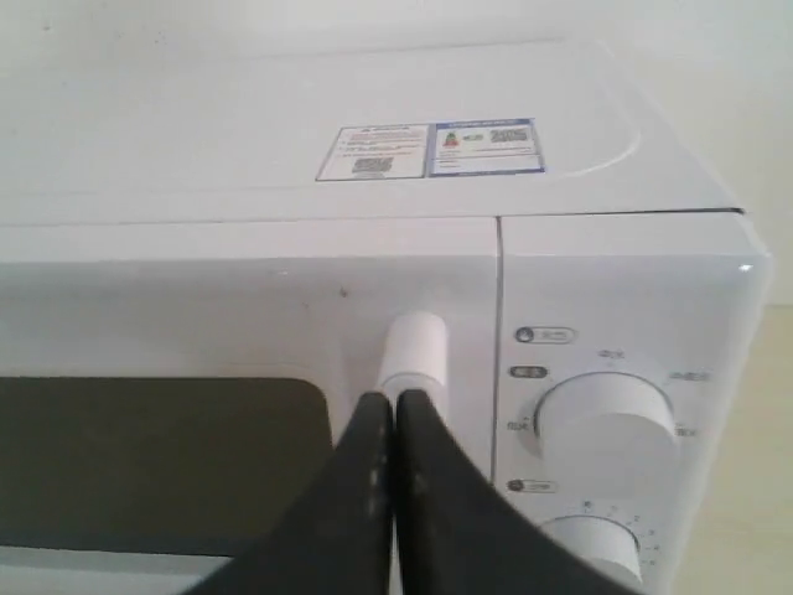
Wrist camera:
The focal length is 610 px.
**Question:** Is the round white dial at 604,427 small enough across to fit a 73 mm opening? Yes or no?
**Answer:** Yes.

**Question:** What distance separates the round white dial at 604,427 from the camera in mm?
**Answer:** About 207 mm.

